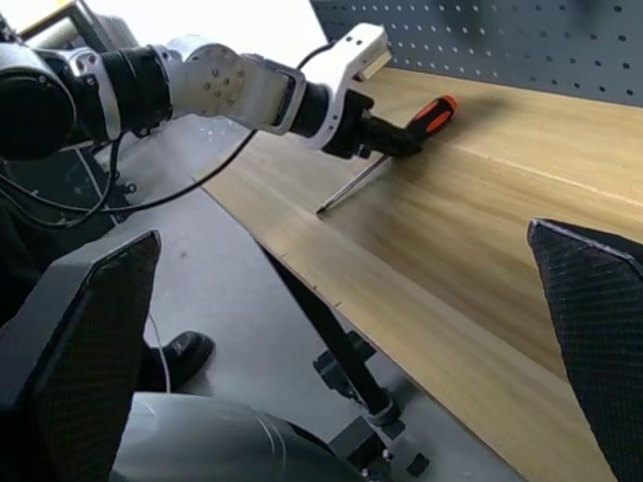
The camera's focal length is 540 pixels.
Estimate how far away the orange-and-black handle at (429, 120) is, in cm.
57.9
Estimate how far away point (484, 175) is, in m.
0.459
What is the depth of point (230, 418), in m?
0.423
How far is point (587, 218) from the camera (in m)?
0.372
